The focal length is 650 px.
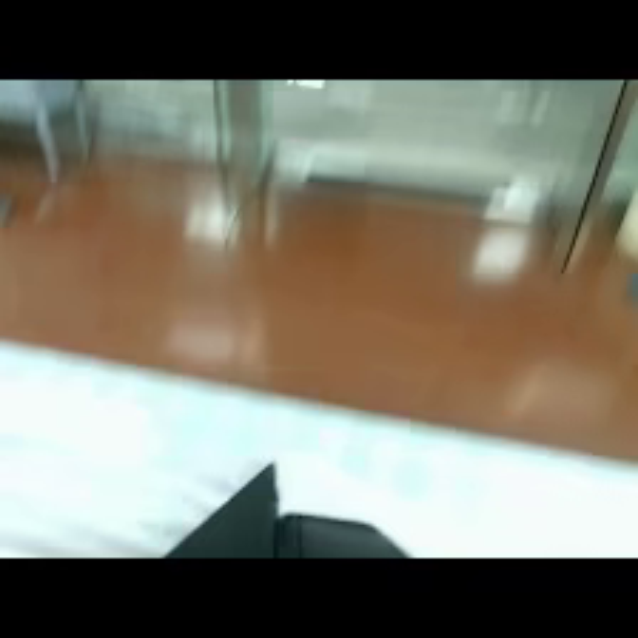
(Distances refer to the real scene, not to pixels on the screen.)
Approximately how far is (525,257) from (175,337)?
0.58 metres

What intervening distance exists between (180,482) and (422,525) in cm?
29.8

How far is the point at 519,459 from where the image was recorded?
2.717ft

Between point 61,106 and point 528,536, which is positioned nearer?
point 528,536

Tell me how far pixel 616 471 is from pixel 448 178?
0.58 meters

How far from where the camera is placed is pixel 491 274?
104.2cm

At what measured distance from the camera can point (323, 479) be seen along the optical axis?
81.2 centimetres

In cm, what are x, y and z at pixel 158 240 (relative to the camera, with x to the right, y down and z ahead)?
(-20.5, -19.7, 112.7)

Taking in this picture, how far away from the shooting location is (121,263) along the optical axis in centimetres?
108.3

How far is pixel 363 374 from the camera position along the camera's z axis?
91.1cm

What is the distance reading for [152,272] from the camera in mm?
1066

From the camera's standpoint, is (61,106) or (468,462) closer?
(468,462)

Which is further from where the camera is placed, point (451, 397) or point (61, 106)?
point (61, 106)

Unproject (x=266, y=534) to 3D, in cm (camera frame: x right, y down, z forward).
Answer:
(-0.2, 4.2, 15.2)

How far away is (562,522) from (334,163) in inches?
29.12

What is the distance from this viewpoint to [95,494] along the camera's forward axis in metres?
0.81

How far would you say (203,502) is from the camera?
79.0cm

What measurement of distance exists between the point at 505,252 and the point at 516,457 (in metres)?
0.40

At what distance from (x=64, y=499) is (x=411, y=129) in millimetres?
810

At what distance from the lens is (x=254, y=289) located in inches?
40.62

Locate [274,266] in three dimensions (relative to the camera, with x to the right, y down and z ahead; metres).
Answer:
(-0.004, -0.145, 1.069)
